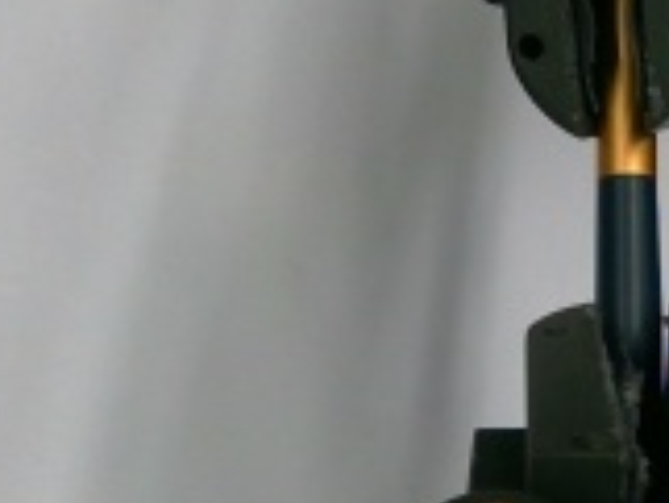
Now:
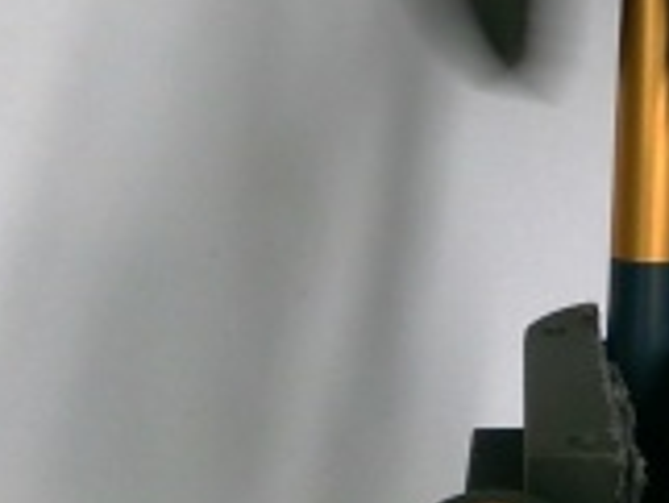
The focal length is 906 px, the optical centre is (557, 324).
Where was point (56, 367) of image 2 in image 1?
[167, 376]
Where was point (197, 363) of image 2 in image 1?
[286, 368]
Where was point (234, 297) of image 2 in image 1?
[317, 311]
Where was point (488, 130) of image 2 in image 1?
[533, 159]
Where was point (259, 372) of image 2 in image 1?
[339, 374]
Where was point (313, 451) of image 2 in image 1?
[387, 440]
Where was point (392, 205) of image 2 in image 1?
[451, 227]
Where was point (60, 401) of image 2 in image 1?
[171, 404]
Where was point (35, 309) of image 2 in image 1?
[149, 328]
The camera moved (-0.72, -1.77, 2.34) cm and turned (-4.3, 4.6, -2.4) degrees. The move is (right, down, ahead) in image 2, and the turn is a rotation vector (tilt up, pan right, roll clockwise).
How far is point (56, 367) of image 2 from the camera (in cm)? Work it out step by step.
Same point in image 1: (167, 376)
Lens distortion: small
With the camera's turn undone = (167, 376) rotated by (4.3, -4.6, 2.4) degrees = (77, 290)
Disparity in y = 290 - 367 = -77 px
Pixels from centre = 290 - 324 = -34 px
Depth = (focal length * move down - pixels from centre * move ahead) / disparity = (906 * (-1.77) - (-34) * 2.34) / (-77) = (-1603.62 - (-79.56)) / (-77) = -1524.06 / (-77) = 19.8 cm
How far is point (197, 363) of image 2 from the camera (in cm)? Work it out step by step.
Same point in image 1: (286, 368)
Lens distortion: small
With the camera's turn undone = (286, 368) rotated by (4.3, -4.6, 2.4) degrees = (205, 287)
Disparity in y = 287 - 363 = -76 px
Pixels from centre = 287 - 324 = -37 px
Depth = (focal length * move down - pixels from centre * move ahead) / disparity = (906 * (-1.77) - (-37) * 2.34) / (-76) = (-1603.62 - (-86.58)) / (-76) = -1517.04 / (-76) = 20.0 cm
